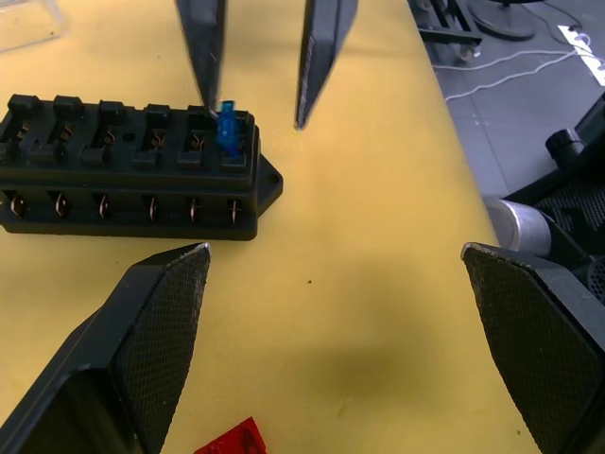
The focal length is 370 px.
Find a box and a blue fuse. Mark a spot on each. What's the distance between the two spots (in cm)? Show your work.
Box: pixel (132, 166), depth ≈ 12.2 cm
Blue fuse: pixel (228, 129), depth ≈ 12.5 cm
Gap across the image ≈ 3.4 cm
Depth gap = 12.5 - 12.2 = 0.3 cm
Distance = sqrt(gap across the image^2 + depth gap^2) = sqrt(3.4^2 + 0.3^2) = 3.4 cm
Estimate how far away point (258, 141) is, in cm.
14.3
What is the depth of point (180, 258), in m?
0.08
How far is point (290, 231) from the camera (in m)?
0.15
